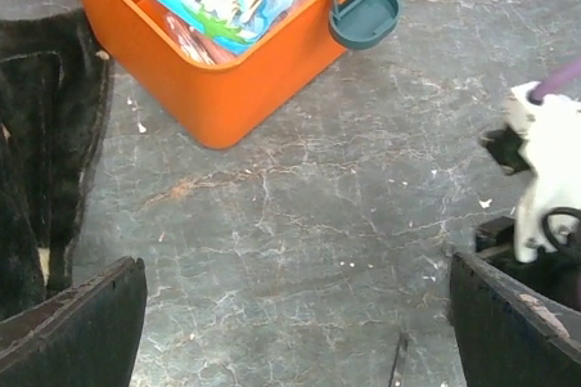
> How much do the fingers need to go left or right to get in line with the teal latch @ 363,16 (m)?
Right: 0.040 m
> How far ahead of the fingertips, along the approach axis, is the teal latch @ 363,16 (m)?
0.224 m
